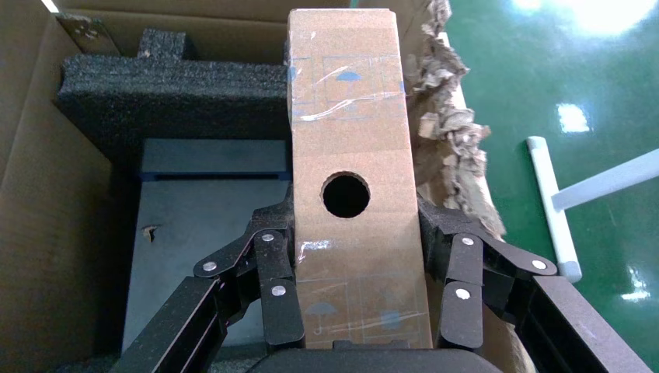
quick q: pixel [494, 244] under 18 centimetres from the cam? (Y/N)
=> Y
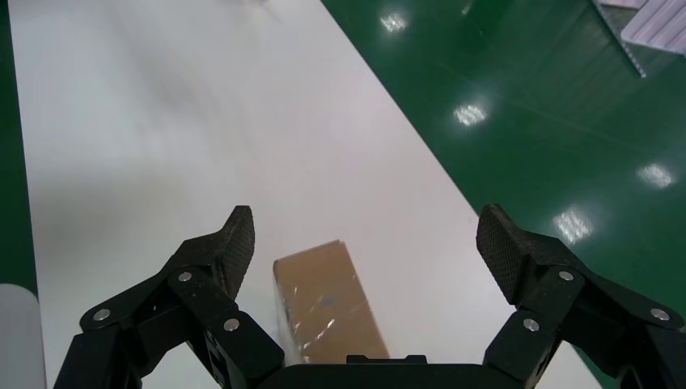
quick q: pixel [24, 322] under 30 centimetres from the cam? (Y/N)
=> N
